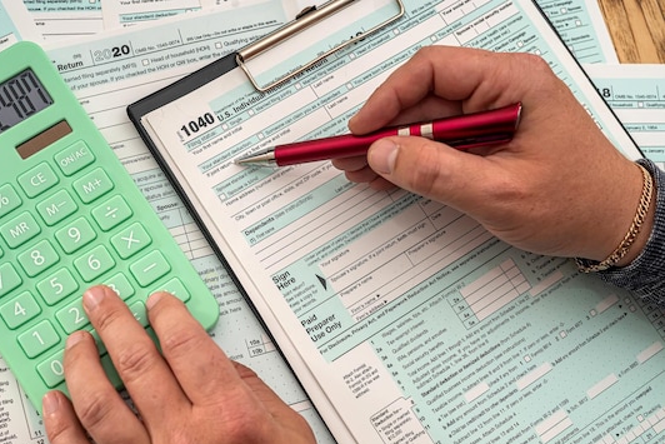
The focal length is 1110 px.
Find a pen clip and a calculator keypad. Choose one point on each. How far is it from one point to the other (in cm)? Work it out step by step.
Pen clip: pixel (480, 141), depth ~ 55.0 cm
Calculator keypad: pixel (58, 253), depth ~ 54.3 cm
Difference across the image ~ 21.4 cm
Depth difference = 55.0 - 54.3 = 0.7 cm
Total distance = sqrt(difference across the image**2 + depth difference**2) = sqrt(21.4**2 + 0.7**2) = 21.4 cm
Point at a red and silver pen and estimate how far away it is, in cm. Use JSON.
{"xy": [433, 130], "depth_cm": 54.5}
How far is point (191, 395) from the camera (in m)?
0.508
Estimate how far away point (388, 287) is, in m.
0.573
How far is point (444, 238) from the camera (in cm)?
58.3
